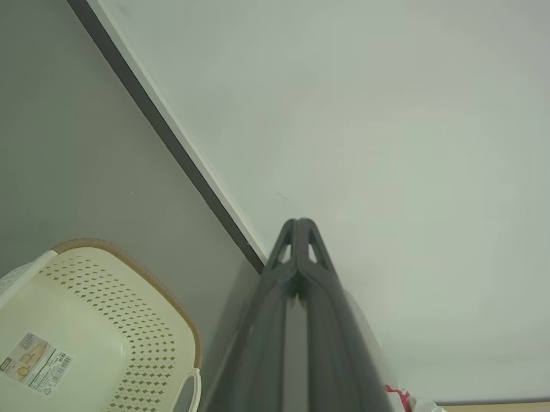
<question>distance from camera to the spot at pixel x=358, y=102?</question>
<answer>550 millimeters.</answer>
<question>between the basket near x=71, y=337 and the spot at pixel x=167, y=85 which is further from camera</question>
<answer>The spot at pixel x=167, y=85.</answer>
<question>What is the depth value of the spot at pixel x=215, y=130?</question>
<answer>636 millimeters.</answer>
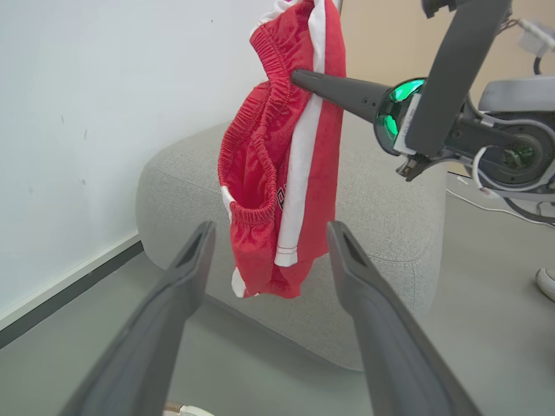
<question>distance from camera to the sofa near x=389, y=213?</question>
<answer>422 millimeters.</answer>
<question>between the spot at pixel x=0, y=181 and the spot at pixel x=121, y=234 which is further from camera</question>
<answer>The spot at pixel x=121, y=234.</answer>
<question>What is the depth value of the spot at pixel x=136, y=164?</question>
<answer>643 millimeters.</answer>
